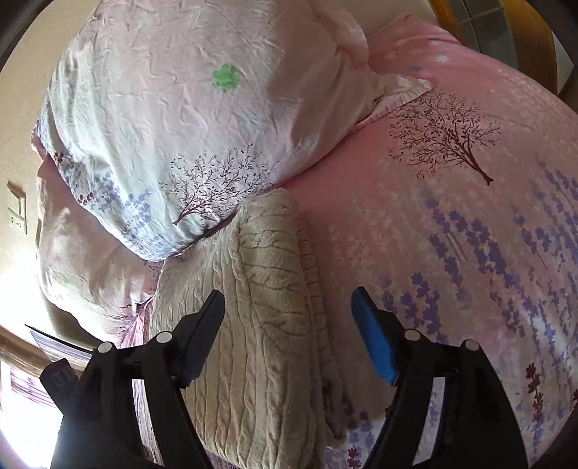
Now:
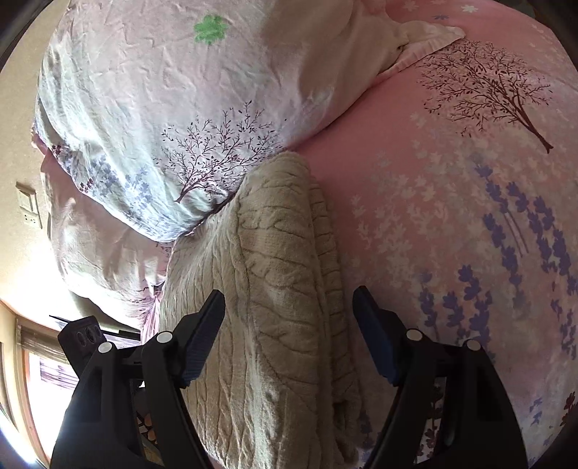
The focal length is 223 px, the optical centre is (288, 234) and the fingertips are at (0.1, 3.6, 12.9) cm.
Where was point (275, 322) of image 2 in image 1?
[275, 315]
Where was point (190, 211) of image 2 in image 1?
[184, 233]
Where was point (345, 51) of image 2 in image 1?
[330, 105]
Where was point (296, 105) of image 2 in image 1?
[288, 150]
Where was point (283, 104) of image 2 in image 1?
[277, 148]
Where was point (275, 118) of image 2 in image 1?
[270, 159]
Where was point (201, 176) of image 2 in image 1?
[200, 202]
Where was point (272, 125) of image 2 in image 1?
[266, 165]
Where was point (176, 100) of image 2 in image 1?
[189, 134]
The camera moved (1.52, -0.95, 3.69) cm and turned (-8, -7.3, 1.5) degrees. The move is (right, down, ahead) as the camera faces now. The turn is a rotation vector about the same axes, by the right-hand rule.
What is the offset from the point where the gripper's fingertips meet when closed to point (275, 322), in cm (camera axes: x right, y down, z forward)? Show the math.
Match in image 1: (275, 315)
Lens distortion: small
Corrected for the turn = (275, 315) rotated by (8, 7.3, -1.5) degrees = (305, 281)
Disparity in y = 281 - 322 = -41 px
Pixels from centre = 281 - 234 = 47 px
Depth = (focal length × move down - pixels from centre × move ahead) / disparity = (223 × (-0.95) - 47 × 3.69) / (-41) = (-211.85 - 173.43) / (-41) = -385.28 / (-41) = 9.4 cm
Right of the camera ≈ -0.6 cm
Down from the camera ≈ 3.9 cm
From the fingertips = (right, down, depth) - fingertips = (-0.6, 3.9, 9.4) - (0.1, 3.6, 12.9) = (-0.7, 0.3, -3.5) cm
Between the fingers? maybe
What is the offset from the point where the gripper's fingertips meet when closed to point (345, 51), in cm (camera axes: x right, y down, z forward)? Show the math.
Match in image 1: (330, 105)
Lens distortion: too large to triangulate
Estimated depth ≈ 12.3 cm
Right of the camera ≈ 4.4 cm
Down from the camera ≈ -13.9 cm
From the fingertips = (right, down, depth) - fingertips = (4.4, -13.9, 12.3) - (0.1, 3.6, 12.9) = (4.3, -17.5, -0.6) cm
Between the fingers? no
